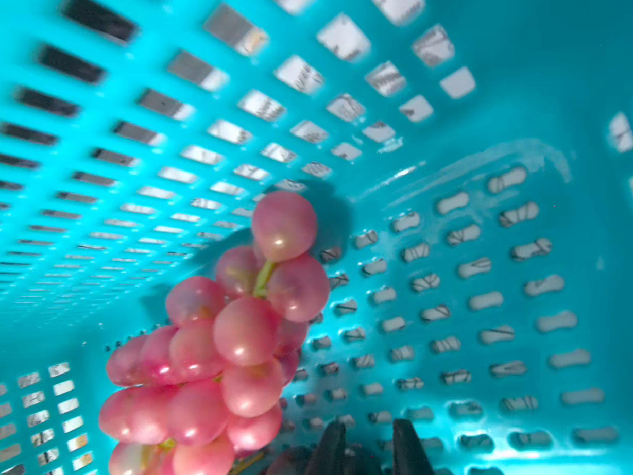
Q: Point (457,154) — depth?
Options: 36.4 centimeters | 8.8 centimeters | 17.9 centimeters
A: 8.8 centimeters
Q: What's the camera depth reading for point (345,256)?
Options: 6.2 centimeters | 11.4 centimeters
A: 11.4 centimeters
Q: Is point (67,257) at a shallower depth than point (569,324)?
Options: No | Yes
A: No
